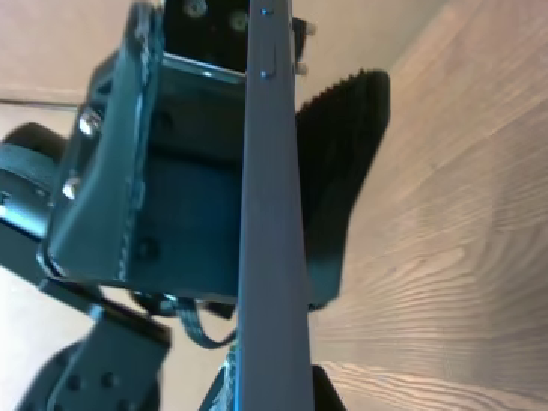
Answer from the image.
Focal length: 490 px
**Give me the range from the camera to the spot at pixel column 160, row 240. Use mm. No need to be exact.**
154

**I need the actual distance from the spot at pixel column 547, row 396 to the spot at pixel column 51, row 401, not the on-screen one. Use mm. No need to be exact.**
320

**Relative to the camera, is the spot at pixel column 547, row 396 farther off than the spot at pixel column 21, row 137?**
yes

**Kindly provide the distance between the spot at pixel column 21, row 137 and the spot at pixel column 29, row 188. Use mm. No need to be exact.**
28

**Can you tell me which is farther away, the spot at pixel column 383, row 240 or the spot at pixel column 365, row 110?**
spot at pixel column 383, row 240

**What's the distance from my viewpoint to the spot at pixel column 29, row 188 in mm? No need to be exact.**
226

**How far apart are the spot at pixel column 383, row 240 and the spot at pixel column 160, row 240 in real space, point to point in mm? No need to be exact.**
499

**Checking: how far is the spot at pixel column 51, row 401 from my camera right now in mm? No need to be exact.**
207

